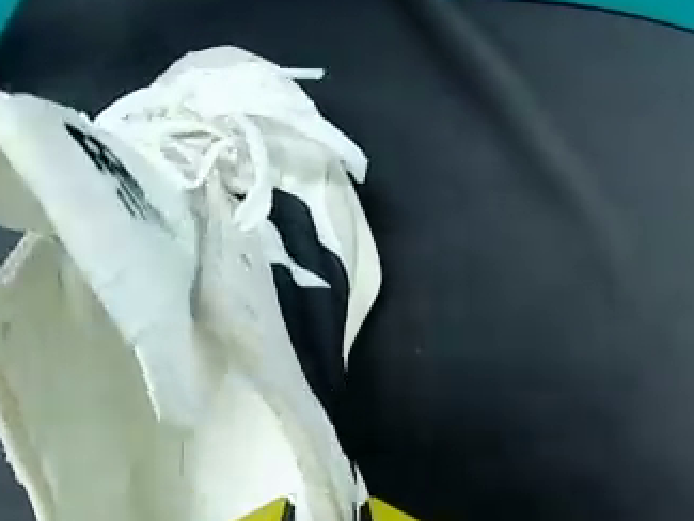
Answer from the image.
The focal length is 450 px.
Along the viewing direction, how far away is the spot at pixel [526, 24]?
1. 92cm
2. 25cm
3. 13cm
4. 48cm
2. 25cm
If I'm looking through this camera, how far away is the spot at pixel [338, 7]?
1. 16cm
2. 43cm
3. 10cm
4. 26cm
4. 26cm
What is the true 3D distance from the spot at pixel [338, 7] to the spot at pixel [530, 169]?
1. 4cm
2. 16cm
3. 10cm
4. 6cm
2. 16cm
